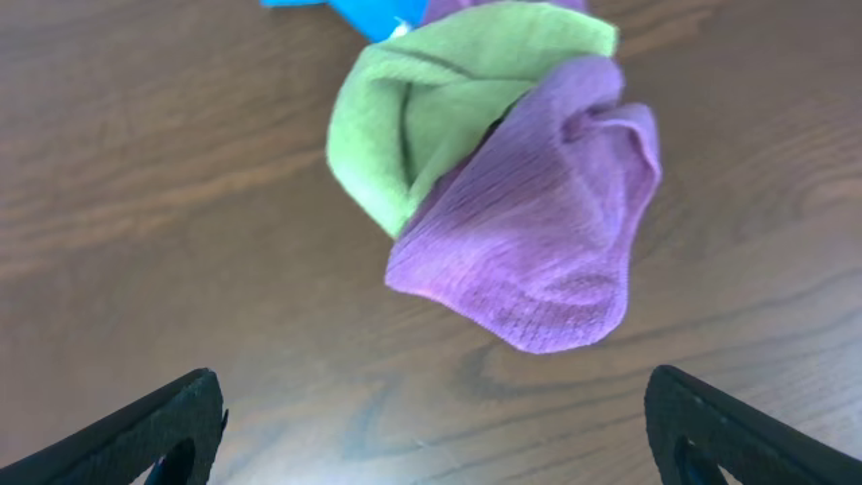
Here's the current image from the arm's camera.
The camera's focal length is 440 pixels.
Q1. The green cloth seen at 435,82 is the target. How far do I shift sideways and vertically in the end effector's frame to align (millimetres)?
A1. right 4, up 46

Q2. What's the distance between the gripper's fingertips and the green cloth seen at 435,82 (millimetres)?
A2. 239

